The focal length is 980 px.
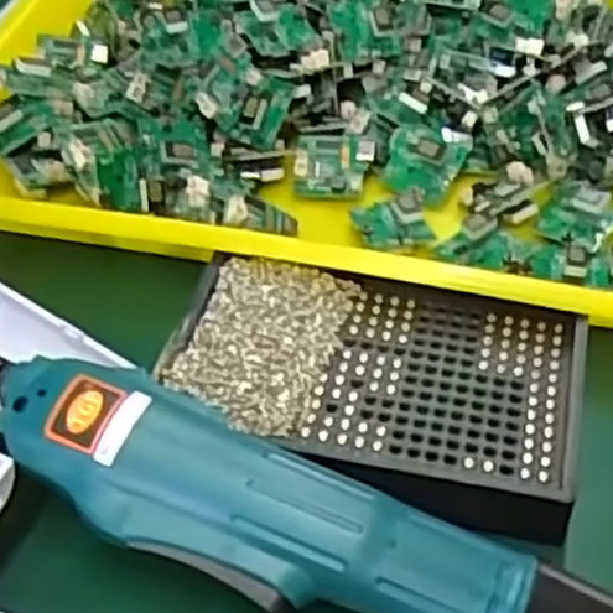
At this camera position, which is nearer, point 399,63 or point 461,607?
point 461,607

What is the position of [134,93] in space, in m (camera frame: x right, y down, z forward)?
(-0.071, -0.088, 0.411)

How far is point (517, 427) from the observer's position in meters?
0.317

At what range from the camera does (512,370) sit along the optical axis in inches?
13.15

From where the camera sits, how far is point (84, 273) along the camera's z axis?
1.285ft

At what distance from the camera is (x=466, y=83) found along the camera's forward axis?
44.1 centimetres

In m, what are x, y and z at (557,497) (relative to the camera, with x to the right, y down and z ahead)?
(0.075, 0.057, 0.287)

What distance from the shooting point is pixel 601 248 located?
382mm

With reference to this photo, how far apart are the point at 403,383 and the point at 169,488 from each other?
9.5cm

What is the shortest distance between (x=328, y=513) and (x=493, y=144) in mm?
209

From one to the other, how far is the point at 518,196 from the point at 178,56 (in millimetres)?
152

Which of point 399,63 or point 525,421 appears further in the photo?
point 399,63

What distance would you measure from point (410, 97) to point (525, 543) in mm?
196

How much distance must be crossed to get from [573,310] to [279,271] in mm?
105

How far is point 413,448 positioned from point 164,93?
0.197 meters

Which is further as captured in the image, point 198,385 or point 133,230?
point 133,230

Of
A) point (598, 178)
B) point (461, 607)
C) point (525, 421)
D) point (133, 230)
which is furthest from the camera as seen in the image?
point (598, 178)

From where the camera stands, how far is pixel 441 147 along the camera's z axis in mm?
396

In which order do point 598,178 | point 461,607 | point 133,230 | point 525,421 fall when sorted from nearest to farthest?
point 461,607 < point 525,421 < point 133,230 < point 598,178

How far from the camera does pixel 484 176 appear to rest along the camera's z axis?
41.6cm

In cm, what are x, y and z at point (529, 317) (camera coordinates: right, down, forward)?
(7.9, 0.4, 34.4)

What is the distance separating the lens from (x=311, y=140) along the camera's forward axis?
0.415 metres

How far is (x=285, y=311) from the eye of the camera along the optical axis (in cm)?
34.3
